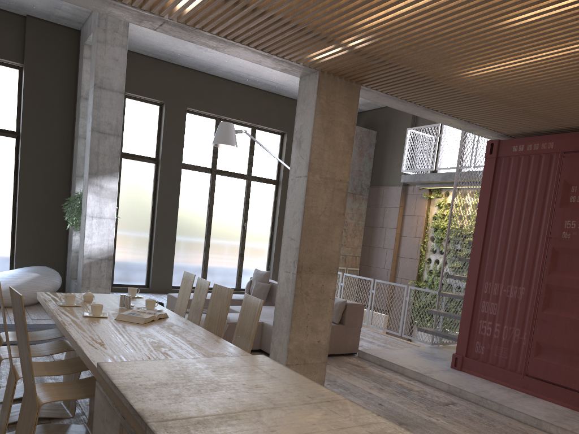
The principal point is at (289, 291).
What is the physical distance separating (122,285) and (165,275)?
993 mm

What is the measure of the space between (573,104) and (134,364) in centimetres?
480

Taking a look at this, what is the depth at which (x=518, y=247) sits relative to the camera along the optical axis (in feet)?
20.2

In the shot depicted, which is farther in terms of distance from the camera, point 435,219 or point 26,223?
point 435,219

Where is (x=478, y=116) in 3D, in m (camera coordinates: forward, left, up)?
(5.66, -2.16, 2.00)

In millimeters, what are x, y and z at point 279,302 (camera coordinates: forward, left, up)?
(5182, 109, -114)

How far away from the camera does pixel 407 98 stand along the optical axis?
17.3 feet

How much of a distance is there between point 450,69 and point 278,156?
8.87 metres

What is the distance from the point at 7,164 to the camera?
31.2 ft

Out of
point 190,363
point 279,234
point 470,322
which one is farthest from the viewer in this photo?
point 279,234

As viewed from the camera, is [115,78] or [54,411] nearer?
[54,411]

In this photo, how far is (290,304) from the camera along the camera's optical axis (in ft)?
16.4

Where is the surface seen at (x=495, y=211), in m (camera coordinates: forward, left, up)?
(6.44, -2.67, 1.05)

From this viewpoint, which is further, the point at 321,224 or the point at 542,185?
the point at 542,185

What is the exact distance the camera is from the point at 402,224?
1195 cm

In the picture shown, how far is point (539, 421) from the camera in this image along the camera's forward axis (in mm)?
5074

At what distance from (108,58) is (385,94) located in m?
5.46

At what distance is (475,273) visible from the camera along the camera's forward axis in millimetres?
6635

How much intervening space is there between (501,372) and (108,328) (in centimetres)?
488

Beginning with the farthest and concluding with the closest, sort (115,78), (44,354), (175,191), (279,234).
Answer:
(279,234)
(175,191)
(115,78)
(44,354)

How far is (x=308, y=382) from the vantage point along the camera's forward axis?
2.65m

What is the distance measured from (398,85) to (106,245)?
19.5 ft

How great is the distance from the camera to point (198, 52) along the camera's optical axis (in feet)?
32.9
